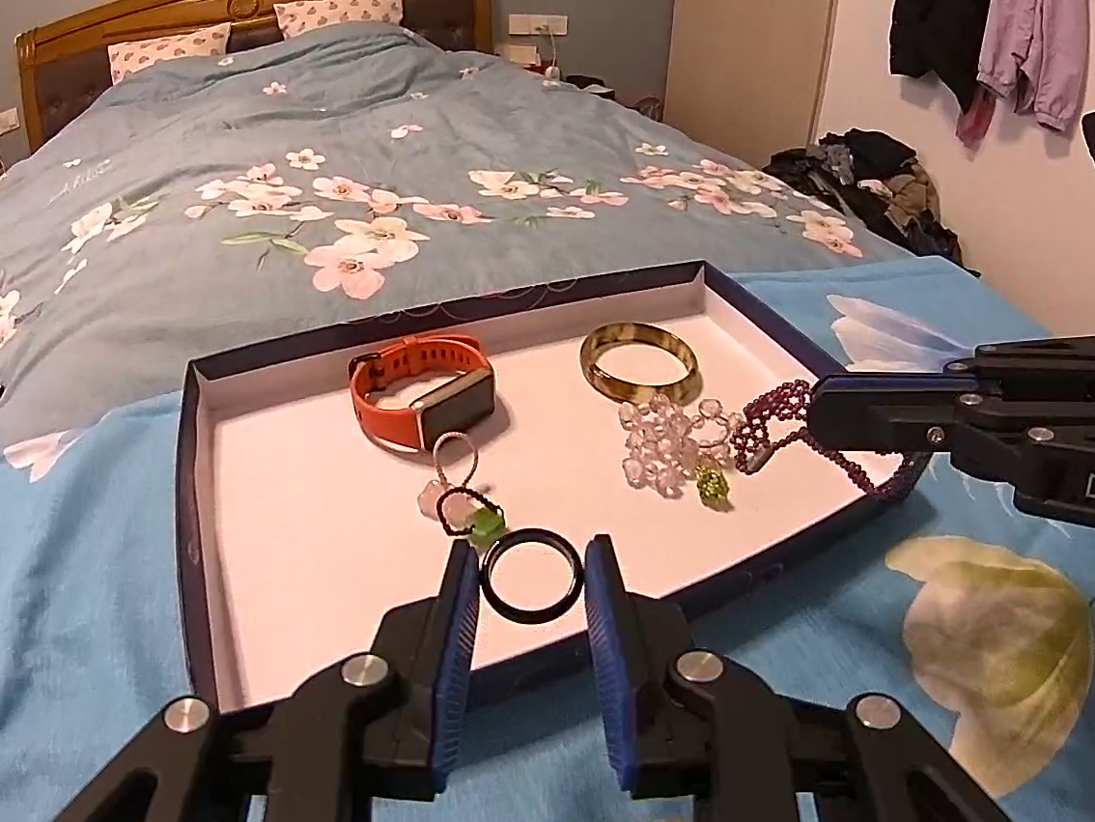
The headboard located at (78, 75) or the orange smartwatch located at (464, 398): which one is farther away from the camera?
the headboard
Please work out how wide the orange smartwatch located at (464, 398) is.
6 centimeters
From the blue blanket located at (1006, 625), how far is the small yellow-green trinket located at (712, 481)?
16 centimeters
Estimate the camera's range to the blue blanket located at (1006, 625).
18 centimeters
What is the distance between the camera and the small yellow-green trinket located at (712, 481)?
24 centimeters
